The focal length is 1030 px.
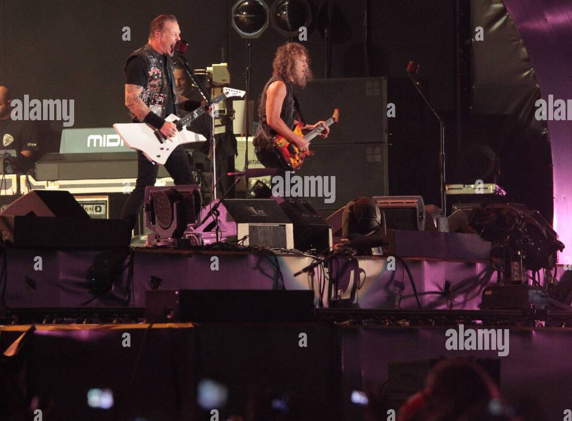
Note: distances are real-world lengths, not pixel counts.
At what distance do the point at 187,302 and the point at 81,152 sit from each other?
605cm

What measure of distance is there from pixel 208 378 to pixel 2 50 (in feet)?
26.1

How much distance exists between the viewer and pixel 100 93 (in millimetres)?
10767

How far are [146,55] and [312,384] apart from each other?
354 cm

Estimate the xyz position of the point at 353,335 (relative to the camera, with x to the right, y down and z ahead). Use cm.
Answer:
(28, 51, 417)

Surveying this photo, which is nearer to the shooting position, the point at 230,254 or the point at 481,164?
the point at 230,254

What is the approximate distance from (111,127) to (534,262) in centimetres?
590

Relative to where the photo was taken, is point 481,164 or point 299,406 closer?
point 299,406

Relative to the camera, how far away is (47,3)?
10875mm

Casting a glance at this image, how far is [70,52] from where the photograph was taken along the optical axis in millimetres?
10845

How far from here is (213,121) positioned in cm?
751

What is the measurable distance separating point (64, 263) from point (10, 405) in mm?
1232

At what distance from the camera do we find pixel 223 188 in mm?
9113

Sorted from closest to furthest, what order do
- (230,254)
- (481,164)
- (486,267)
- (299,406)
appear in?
(299,406) < (230,254) < (486,267) < (481,164)

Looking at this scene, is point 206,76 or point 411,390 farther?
point 206,76

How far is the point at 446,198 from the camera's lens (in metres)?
9.11

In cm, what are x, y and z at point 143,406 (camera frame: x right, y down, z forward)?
(-53, 73, 384)

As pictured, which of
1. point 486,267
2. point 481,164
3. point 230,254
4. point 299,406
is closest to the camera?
point 299,406

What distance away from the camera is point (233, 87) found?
10.4 meters

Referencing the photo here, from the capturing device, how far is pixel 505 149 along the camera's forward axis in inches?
363

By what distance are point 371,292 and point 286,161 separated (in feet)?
7.14

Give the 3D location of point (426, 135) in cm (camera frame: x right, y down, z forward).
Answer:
(134, -72, 978)

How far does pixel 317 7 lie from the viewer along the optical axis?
33.1 feet
